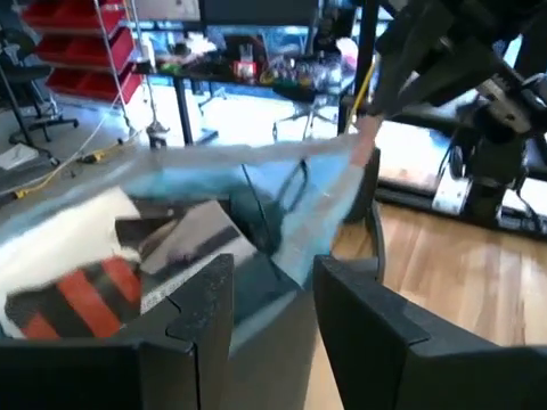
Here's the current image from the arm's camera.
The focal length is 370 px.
[request] Let me know the depth of point 325,366.
[reply] 500 mm.
[request] What's the camera's distance to the trash near 119,268?
[reply] 286 mm.
[request] Say the depth of point 499,302.
[reply] 586 mm.
[request] In three-dimensional space, how far apart are point 59,242 and the trash near 119,268?
[reply] 49 mm.
[request] I want to know how far point 264,107 is from the camera.
[reply] 3865 mm.
[request] Let me know the depth of point 59,242.
[reply] 270 mm.
[request] Checking: how far is point 65,150 from my camera right now?
[reply] 3297 mm.
